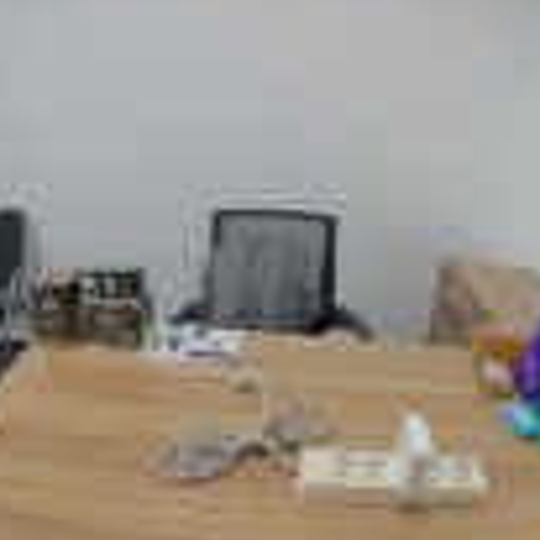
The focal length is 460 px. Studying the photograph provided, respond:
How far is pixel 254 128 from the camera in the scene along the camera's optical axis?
6.174 ft

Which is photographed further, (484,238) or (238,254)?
(484,238)

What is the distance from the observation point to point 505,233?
1.978m

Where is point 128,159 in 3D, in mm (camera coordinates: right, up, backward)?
(-617, 514, -1930)

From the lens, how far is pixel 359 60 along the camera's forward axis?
5.825ft

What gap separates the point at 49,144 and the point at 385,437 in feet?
6.330

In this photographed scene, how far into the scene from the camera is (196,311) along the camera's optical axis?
55.42 inches

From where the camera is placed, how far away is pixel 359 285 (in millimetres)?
2083

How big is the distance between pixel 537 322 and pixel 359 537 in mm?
965

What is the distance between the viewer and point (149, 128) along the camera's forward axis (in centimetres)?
188.6

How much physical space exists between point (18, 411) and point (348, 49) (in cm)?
175.8

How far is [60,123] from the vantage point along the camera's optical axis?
1867mm

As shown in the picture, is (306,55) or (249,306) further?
(306,55)

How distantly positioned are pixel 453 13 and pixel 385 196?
3.132ft

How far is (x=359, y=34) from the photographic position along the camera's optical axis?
5.708 feet

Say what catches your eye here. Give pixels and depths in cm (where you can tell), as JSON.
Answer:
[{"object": "wooden desk", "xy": [138, 516], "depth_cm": 50.2}, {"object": "white power strip", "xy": [359, 474], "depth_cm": 55.3}, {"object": "white cable", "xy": [228, 453]}, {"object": "black office chair", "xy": [306, 233], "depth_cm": 150.9}]

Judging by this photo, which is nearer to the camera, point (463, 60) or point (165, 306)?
point (463, 60)

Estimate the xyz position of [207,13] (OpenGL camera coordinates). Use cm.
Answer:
(-28.1, 113.4, -172.3)
